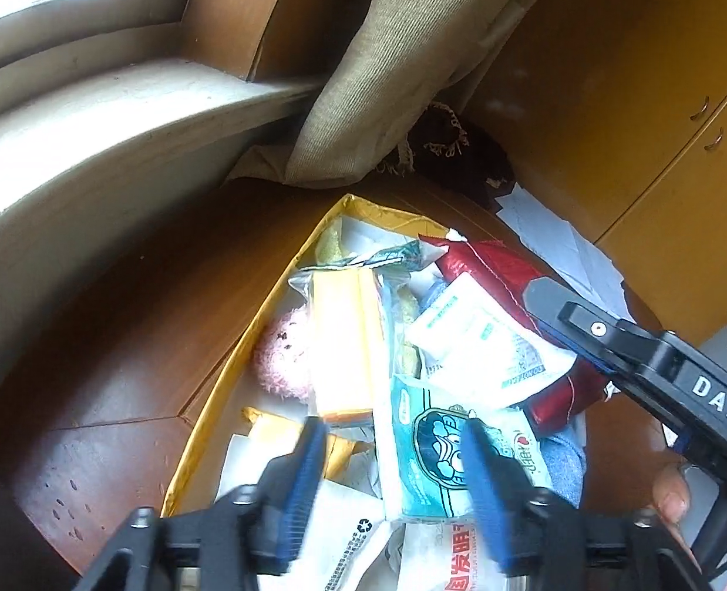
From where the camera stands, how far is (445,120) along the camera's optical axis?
0.473 m

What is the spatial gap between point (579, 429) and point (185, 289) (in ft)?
0.900

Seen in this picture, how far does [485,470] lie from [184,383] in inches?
6.22

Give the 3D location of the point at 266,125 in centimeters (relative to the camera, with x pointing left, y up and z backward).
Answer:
(9.3, 16.3, -30.9)

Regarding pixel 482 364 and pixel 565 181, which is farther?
pixel 565 181

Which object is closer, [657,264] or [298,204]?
[298,204]

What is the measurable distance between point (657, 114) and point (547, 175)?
0.280 m

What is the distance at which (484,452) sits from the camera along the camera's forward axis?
9.3 cm

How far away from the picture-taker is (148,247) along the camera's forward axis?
21.9 cm

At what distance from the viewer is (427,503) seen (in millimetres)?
97

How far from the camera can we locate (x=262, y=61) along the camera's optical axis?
224mm

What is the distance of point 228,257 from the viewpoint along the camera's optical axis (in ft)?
0.799

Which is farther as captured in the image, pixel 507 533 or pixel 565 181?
pixel 565 181

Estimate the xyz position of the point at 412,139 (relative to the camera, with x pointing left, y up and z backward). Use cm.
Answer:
(-6.1, 20.7, -44.2)

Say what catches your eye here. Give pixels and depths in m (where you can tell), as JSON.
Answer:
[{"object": "yellow box", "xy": [205, 432], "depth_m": 0.136}, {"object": "white sachet", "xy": [473, 337]}, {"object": "pink fluffy toy", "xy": [280, 361], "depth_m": 0.174}, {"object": "yellow packet", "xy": [342, 349], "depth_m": 0.160}, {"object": "teal-and-white tissue packet", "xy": [427, 425], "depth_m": 0.122}]

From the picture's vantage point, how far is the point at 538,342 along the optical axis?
6.59 inches

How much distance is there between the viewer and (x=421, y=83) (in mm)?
278

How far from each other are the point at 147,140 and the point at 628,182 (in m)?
0.765
